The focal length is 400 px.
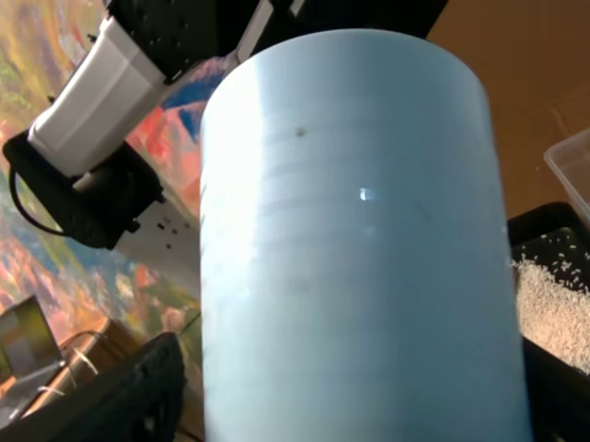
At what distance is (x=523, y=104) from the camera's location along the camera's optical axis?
0.783m

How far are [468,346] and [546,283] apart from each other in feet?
1.620

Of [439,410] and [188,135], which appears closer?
[439,410]

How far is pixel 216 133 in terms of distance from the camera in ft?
0.288

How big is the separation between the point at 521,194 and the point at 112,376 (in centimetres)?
69.0

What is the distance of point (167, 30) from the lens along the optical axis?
23.9cm

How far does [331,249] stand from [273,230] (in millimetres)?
12

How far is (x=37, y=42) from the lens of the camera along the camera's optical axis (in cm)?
100.3

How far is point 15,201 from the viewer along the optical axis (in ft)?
1.326

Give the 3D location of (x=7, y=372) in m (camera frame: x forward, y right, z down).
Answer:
(1.795, -1.215, 0.647)

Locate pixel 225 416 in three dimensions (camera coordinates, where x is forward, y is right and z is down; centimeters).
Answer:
(6.9, -1.2, 3.3)

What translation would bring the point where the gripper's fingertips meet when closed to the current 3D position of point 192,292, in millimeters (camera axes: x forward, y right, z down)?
(362, -121, 46)

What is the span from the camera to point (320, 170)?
0.068 m

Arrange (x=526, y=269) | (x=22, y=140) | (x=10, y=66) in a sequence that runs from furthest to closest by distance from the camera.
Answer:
(x=10, y=66), (x=526, y=269), (x=22, y=140)

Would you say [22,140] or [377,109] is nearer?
[377,109]

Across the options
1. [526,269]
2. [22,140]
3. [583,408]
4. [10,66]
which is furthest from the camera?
[10,66]

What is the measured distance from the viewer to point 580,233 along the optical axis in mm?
480

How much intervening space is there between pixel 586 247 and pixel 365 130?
53.1cm

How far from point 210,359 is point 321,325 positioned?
0.089ft

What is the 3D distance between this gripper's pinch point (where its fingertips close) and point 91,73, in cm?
28.7

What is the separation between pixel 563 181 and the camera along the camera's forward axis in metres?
0.443

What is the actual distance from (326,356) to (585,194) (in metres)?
0.610

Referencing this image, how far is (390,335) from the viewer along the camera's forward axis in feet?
0.198

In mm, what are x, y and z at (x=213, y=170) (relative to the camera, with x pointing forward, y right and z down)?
(88, -17, -11)

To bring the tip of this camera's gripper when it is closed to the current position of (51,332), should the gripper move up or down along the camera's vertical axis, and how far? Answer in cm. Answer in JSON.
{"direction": "down", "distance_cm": 36.6}

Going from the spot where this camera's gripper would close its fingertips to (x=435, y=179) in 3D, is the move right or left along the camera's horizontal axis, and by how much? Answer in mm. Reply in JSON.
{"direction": "right", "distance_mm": 17}

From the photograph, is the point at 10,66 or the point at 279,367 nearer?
the point at 279,367
